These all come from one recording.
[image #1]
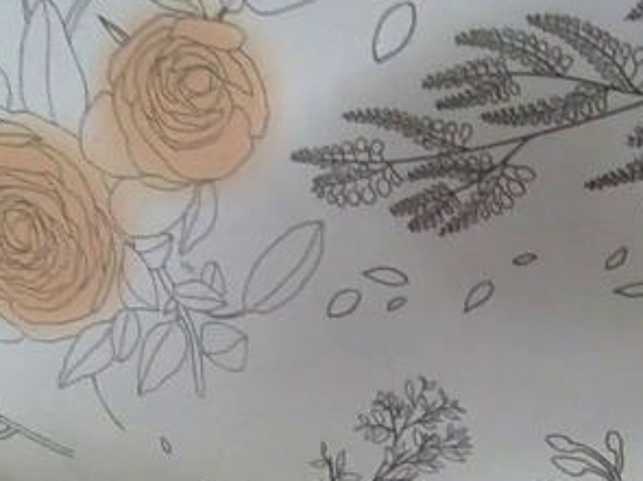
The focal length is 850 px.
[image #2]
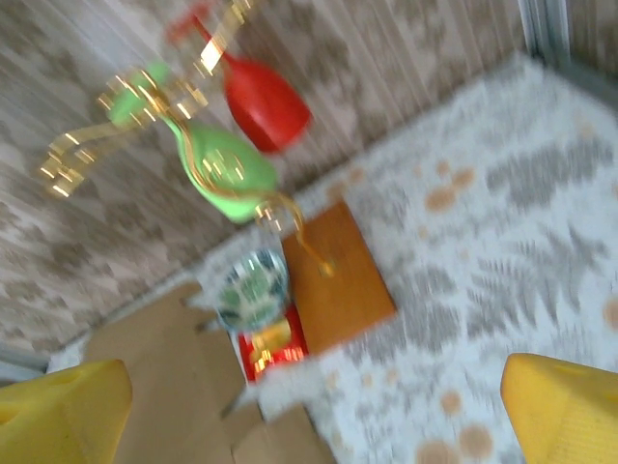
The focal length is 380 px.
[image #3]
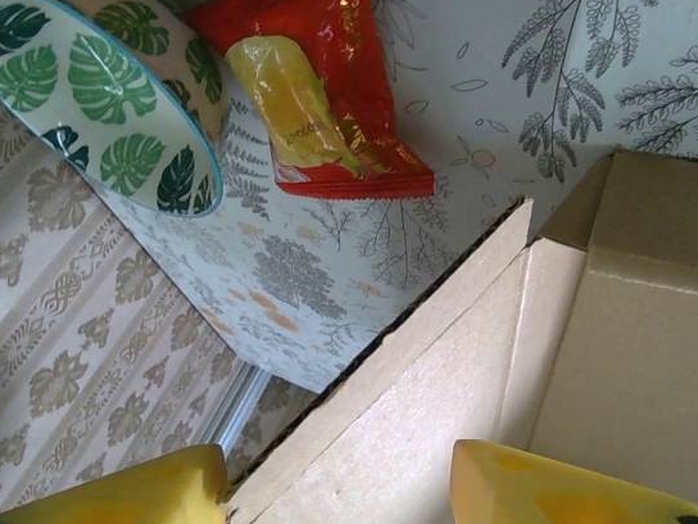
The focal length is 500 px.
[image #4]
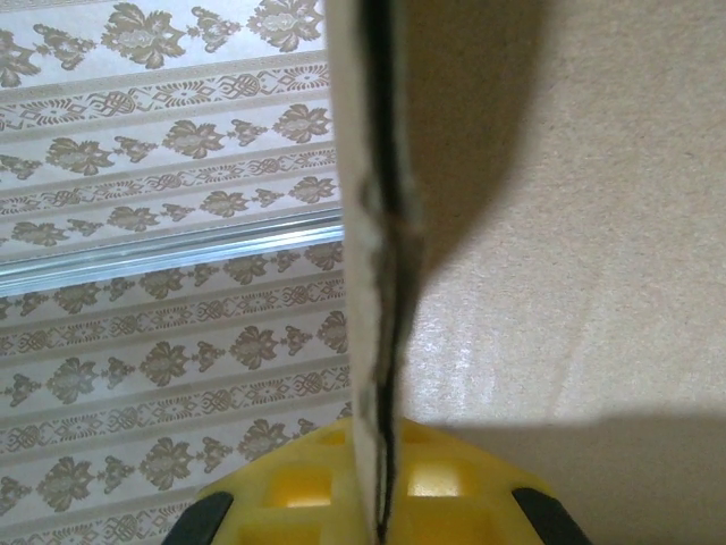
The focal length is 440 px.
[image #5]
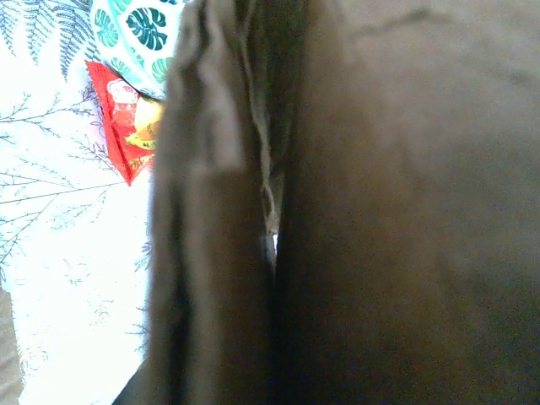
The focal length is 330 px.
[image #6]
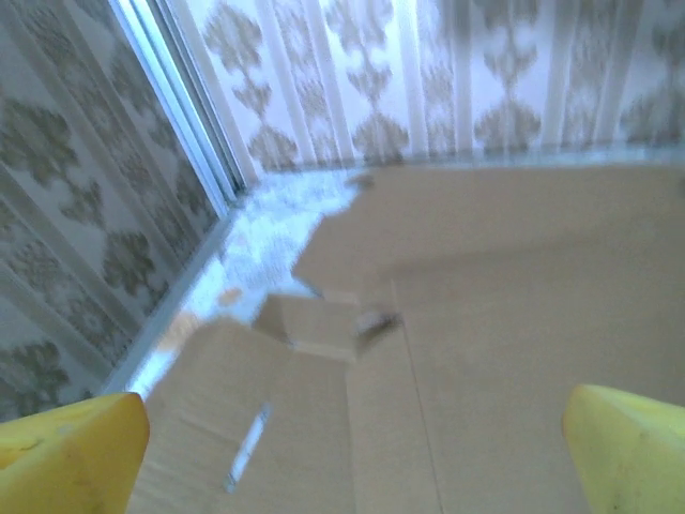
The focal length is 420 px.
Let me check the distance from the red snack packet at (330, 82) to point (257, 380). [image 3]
74.1cm
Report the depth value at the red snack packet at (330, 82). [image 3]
17.6cm
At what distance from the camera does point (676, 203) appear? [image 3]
15.0cm
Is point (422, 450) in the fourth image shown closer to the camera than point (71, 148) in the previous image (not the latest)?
Yes
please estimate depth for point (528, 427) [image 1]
13.3cm
